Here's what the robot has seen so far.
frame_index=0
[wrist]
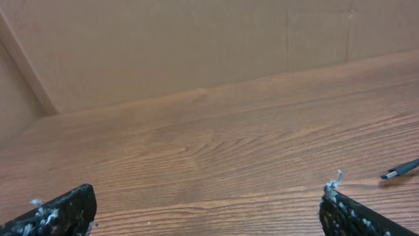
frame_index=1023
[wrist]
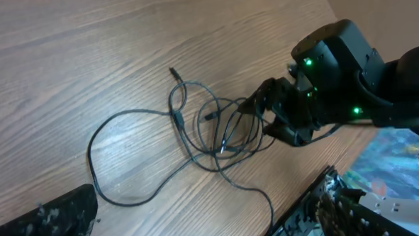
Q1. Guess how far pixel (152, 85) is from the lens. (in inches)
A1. 19.0 in

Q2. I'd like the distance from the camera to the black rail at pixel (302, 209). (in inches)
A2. 22.4 in

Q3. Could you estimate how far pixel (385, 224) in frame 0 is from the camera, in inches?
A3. 2.5 in

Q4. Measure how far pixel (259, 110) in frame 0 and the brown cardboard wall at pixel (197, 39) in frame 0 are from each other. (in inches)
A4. 9.6 in

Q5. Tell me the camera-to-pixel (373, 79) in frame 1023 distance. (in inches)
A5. 9.9 in

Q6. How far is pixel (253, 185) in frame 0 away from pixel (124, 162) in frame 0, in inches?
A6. 9.1 in

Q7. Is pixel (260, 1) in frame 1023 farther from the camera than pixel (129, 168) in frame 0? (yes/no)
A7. yes

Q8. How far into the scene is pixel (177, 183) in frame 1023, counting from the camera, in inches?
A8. 18.4 in

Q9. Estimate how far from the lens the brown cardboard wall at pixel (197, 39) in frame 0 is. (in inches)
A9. 22.3 in

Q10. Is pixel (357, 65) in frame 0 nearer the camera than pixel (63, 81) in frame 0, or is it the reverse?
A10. pixel (357, 65) in frame 0

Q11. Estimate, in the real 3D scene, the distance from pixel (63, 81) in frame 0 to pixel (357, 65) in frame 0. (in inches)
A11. 29.9 in

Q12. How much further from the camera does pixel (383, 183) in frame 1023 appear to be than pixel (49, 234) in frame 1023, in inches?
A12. 37.7 in

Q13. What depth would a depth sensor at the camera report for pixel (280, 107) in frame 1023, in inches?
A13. 13.8 in

